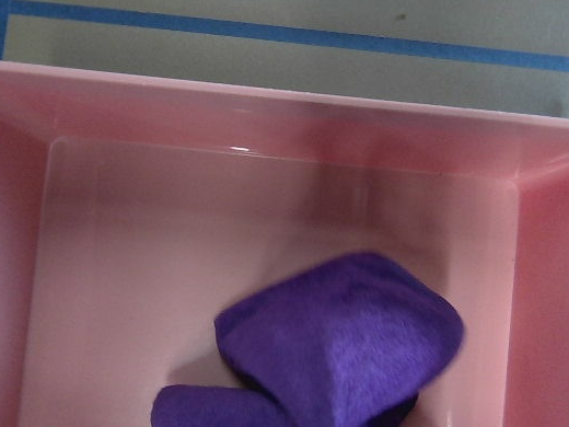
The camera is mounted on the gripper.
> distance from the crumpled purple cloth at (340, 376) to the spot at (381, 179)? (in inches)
5.5 inches
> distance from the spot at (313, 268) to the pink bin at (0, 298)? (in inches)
7.1 inches
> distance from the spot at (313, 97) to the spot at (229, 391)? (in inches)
6.5 inches
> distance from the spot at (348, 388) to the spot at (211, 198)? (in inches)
5.9 inches
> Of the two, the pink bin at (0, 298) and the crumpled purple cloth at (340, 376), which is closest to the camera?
the crumpled purple cloth
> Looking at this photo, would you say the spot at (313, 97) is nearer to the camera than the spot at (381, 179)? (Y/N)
Y
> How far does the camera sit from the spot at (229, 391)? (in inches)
11.0 inches
